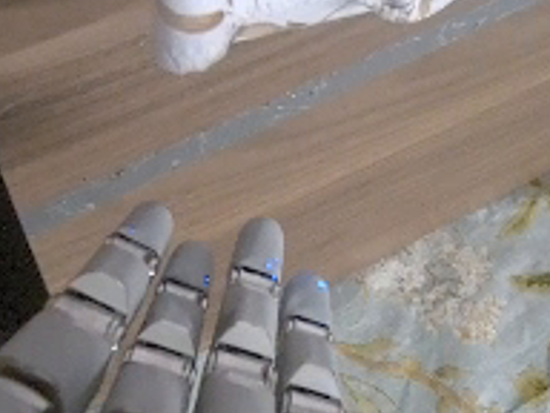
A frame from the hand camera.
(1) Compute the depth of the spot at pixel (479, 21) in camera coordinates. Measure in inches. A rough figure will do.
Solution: It's roughly 15in from the lens.
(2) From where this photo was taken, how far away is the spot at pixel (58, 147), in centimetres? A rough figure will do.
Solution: Looks like 28cm.
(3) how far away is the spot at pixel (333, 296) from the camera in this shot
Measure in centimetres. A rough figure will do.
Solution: Roughly 57cm from the viewpoint.
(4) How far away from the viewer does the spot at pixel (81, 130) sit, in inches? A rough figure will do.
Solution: Estimated at 11in.
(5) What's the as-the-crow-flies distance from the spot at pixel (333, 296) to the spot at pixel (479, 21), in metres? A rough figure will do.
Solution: About 0.27m.
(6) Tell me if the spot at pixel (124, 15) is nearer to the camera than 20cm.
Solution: no
